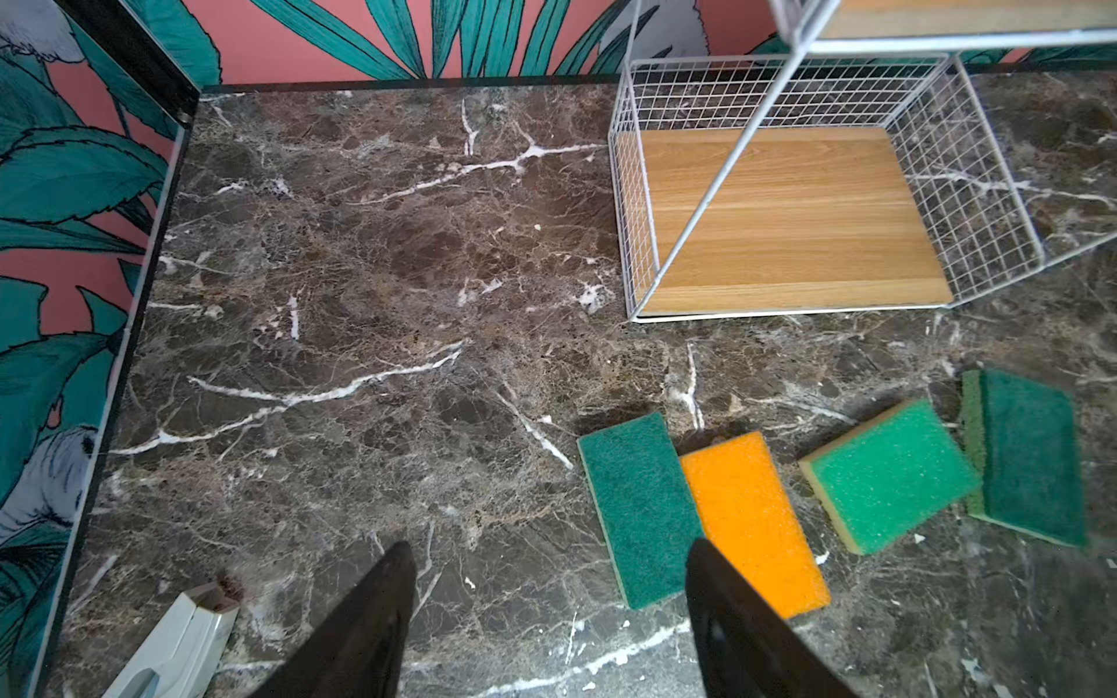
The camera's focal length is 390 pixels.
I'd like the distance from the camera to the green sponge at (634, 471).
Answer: Approximately 0.298 m
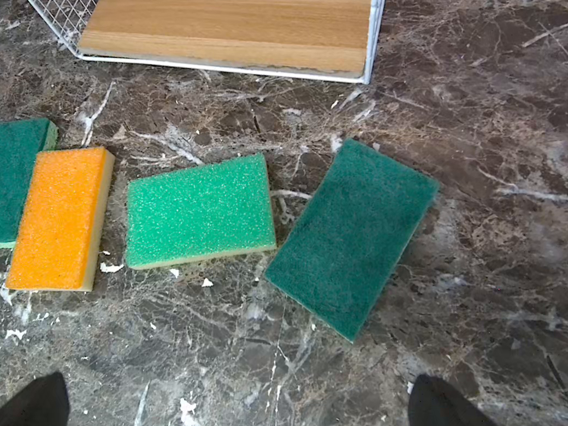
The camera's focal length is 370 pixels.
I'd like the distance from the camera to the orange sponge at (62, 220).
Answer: Approximately 0.312 m
